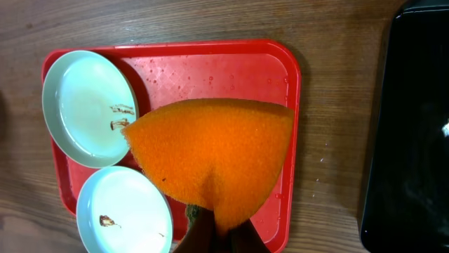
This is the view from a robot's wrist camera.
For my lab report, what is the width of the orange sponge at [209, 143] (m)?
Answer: 0.048 m
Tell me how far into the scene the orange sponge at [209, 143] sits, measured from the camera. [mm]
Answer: 77 mm
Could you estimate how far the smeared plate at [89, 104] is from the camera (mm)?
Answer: 370 mm
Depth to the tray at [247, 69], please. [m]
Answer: 0.290 m
